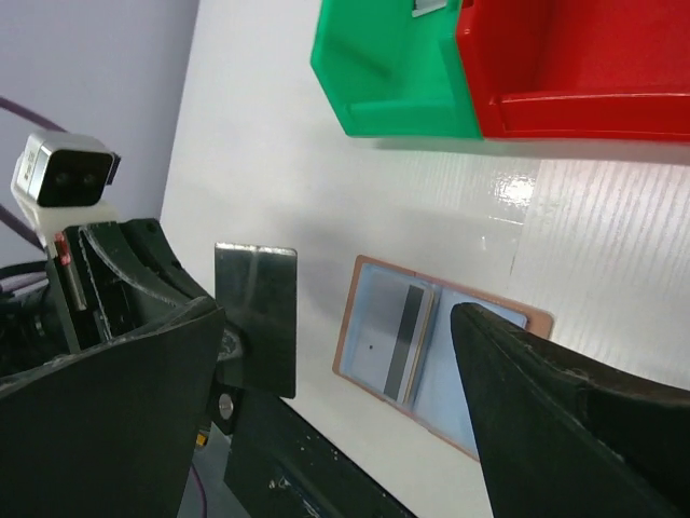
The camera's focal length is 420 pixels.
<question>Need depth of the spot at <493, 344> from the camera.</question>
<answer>Approx. 10.9 centimeters</answer>
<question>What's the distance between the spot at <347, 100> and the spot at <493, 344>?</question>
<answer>Approx. 25.1 centimeters</answer>
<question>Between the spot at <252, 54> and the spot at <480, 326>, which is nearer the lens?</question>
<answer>The spot at <480, 326></answer>
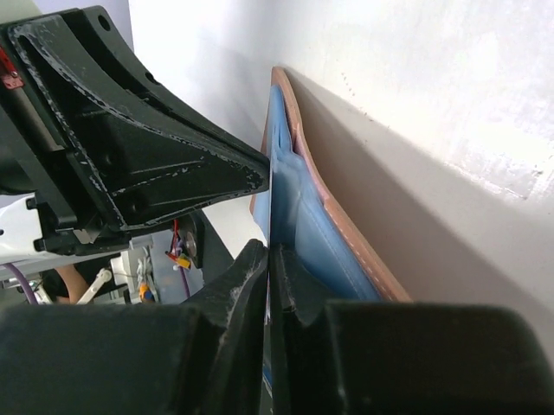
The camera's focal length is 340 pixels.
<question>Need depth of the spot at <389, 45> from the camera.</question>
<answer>Approx. 11.5 centimeters</answer>
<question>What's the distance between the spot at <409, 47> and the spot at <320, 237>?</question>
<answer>Approx. 6.8 centimeters</answer>
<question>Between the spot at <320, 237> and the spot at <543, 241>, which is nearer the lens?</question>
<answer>The spot at <543, 241></answer>
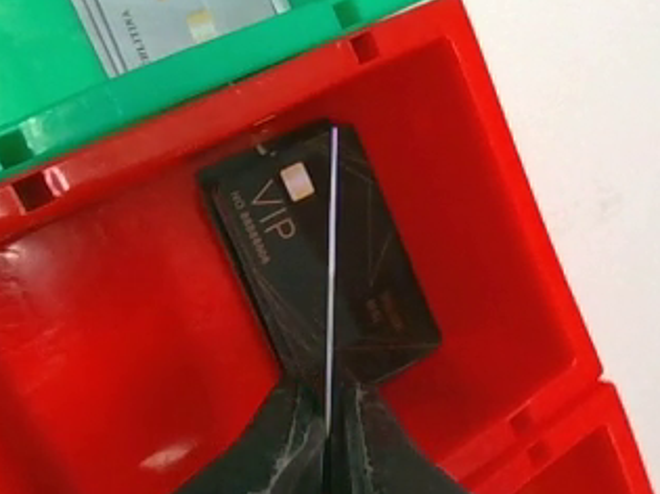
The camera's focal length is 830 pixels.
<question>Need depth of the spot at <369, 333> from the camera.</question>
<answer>Approx. 28.1 centimeters</answer>
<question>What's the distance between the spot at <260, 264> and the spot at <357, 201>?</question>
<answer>Approx. 3.9 centimeters</answer>
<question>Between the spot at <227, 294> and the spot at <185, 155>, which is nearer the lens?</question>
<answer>The spot at <185, 155></answer>
